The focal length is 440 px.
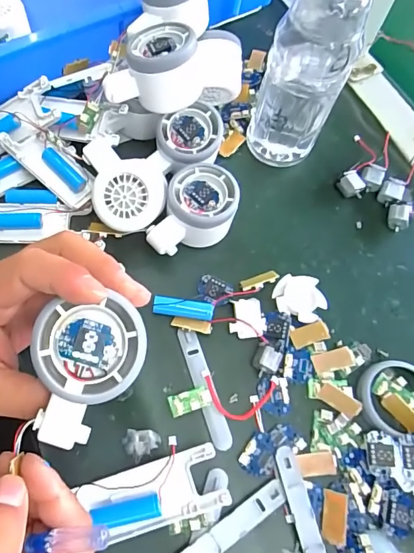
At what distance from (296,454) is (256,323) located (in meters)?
0.10

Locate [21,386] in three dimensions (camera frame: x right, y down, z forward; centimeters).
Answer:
(-10.6, 6.2, 23.8)

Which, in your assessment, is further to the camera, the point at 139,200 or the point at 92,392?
the point at 139,200

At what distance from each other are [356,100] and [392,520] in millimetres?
380

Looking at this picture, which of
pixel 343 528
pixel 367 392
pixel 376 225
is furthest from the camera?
pixel 376 225

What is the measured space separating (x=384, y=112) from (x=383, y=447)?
0.32 meters

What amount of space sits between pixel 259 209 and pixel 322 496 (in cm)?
23.4

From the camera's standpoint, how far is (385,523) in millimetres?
333

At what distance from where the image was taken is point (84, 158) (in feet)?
1.17

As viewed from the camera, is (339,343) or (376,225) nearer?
(339,343)

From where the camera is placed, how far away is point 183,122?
0.38m

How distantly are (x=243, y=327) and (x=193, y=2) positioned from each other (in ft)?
0.92

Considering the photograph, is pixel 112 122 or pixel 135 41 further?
pixel 112 122

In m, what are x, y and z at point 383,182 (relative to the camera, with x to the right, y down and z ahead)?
(0.159, -0.090, 0.430)

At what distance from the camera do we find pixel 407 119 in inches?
18.59

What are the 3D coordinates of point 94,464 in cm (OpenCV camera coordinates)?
(-8.5, 13.6, 32.2)

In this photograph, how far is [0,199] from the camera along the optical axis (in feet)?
1.25

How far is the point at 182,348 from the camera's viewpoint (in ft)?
1.18

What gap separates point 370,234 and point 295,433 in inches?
7.51

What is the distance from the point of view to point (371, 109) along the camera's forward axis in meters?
0.48

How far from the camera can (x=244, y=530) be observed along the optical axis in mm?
320

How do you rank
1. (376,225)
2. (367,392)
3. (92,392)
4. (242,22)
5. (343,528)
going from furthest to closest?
(242,22), (376,225), (367,392), (343,528), (92,392)

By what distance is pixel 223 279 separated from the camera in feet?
1.29
